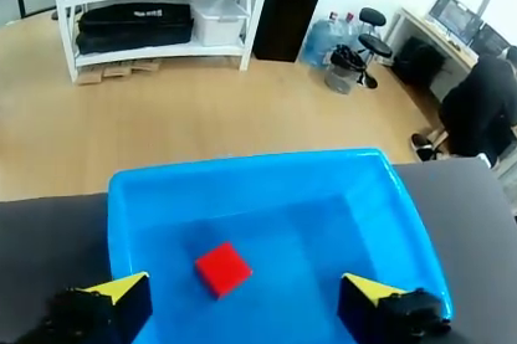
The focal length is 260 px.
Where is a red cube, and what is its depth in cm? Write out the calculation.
Location: (221, 267)
Edges: (208, 251), (235, 287)
Span in pixels = √((235 - 208)² + (287 - 251)²) = 45 px
True span ≈ 3.1 cm
Distance from the camera = focal length · true span / span in pixels = 260 · 3.1 / 45 = 17.9 cm
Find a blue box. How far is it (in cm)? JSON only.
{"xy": [382, 251], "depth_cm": 21.5}
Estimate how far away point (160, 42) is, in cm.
131.7
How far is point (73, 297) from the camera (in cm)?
7.1
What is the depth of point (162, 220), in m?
0.192
